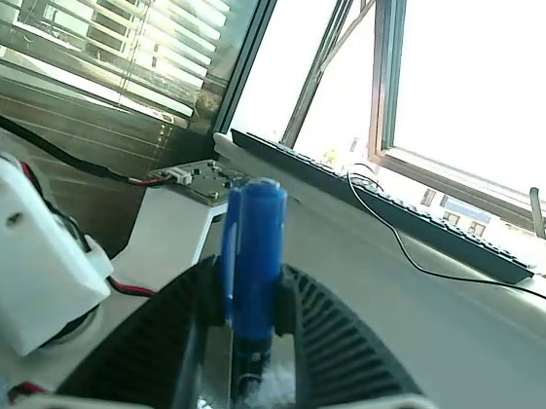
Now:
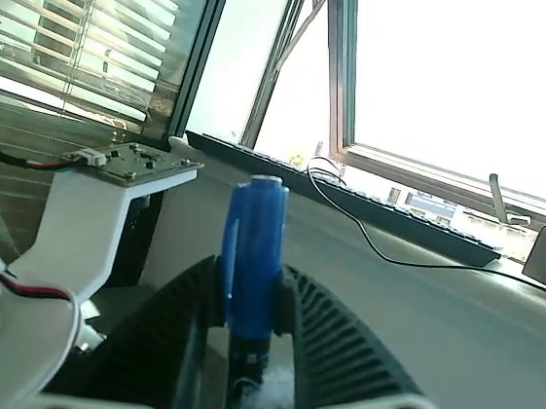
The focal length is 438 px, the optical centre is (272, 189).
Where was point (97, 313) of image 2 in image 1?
hidden
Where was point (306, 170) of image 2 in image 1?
[345, 175]
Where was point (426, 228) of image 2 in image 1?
[461, 241]
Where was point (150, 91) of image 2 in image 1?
[198, 87]
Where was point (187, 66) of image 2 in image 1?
[236, 64]
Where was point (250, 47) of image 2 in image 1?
[296, 48]
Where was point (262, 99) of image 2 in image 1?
[305, 99]
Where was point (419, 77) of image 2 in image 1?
[465, 84]
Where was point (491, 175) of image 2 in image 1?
[532, 189]
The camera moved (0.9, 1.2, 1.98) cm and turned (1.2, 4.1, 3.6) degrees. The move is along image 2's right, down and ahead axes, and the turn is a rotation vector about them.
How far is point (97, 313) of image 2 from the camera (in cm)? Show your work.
In image 1: hidden, so can't triangulate
Depth by eye ≈ 64.3 cm
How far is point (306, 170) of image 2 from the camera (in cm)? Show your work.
In image 1: (345, 175)
Lens distortion: small
Corrected for the turn = (345, 175) rotated by (-1.2, -4.1, -3.6) degrees = (312, 181)
Disparity in y = 181 − 170 = 11 px
Pixels from centre = 181 − 189 = -8 px
Depth = (focal length × move down − pixels from centre × move ahead) / disparity = (438 × 1.2 − (-8) × 1.98) / 11 = (525.6 − (-15.84)) / 11 = 541.44 / 11 = 49.2 cm
